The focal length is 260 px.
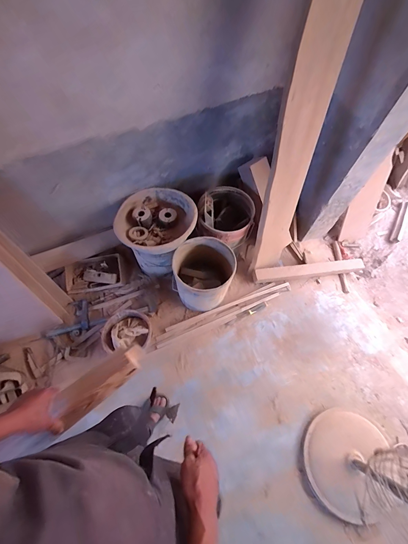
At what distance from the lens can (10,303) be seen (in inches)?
46.72

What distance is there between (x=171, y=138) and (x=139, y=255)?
22.45 inches

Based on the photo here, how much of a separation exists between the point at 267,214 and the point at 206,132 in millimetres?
475

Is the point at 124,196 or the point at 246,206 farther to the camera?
the point at 246,206

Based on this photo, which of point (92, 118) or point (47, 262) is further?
point (47, 262)

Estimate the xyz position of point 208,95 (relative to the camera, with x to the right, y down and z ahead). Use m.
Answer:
(0.020, -0.739, 1.103)

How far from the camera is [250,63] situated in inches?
40.75

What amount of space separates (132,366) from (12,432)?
249mm

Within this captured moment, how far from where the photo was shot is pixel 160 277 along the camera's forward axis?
155.0 centimetres

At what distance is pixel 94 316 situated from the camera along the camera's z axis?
149.9 centimetres

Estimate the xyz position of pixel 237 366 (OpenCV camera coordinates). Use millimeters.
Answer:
(181, 507, 1418)

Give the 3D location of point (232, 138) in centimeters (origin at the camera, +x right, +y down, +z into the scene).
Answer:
(14.5, -66.6, 131.8)

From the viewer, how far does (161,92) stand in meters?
1.013

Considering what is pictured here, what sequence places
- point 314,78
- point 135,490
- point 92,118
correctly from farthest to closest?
1. point 92,118
2. point 314,78
3. point 135,490

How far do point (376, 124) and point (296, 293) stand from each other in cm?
90.4

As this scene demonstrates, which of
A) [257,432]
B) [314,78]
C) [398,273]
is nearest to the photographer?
[314,78]

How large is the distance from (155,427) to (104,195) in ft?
3.743

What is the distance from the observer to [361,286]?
1677mm

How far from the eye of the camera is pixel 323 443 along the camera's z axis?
121.8 centimetres

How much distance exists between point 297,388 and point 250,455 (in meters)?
0.388

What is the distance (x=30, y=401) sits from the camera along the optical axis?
550mm

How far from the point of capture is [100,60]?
30.81 inches

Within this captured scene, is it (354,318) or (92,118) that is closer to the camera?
(92,118)
